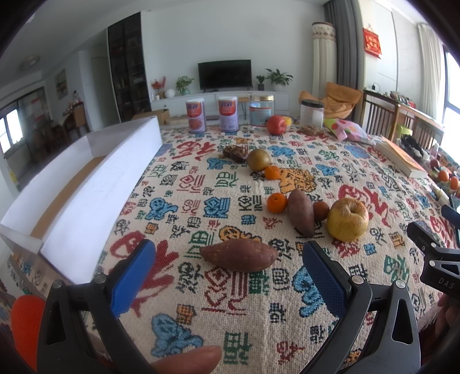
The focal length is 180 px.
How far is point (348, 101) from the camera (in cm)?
169.5
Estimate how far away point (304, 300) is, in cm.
15.6
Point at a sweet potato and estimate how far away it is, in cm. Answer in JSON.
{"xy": [237, 255], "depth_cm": 18.3}
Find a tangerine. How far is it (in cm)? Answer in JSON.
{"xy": [277, 201], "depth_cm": 26.0}
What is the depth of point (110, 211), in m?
0.257
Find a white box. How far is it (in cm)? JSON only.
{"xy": [77, 229], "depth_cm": 17.0}
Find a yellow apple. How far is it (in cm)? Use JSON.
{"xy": [347, 217], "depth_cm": 18.7}
